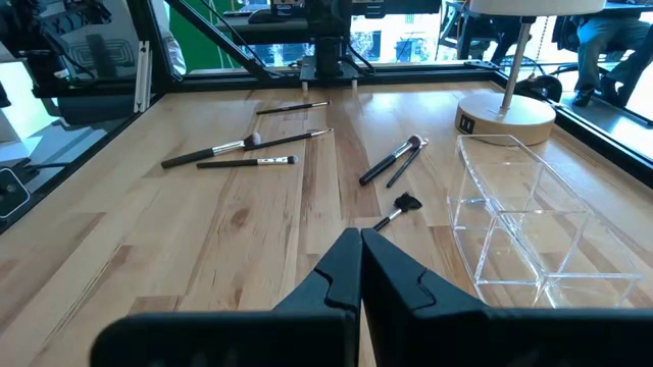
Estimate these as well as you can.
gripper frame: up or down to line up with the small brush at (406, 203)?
down
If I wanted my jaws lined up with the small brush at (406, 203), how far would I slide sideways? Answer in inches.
right: 2.8 in
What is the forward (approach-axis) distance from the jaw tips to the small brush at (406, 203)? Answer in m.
0.238 m
